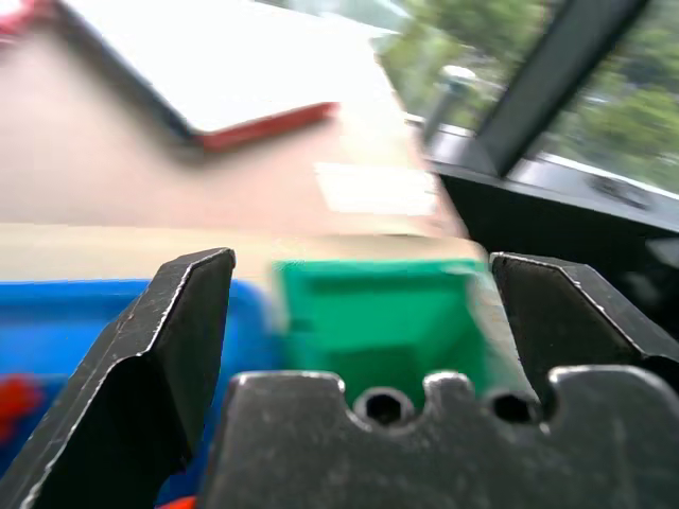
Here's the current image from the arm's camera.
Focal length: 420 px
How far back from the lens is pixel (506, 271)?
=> It's 9.8 centimeters away.
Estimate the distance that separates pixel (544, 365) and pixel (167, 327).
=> Straight line: 7.0 centimeters.
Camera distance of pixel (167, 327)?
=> About 6.3 centimeters from the camera.
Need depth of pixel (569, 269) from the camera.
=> Roughly 7.7 centimeters.
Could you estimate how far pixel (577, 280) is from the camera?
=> Somewhere near 7.4 centimeters.
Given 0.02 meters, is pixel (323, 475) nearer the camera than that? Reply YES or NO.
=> NO
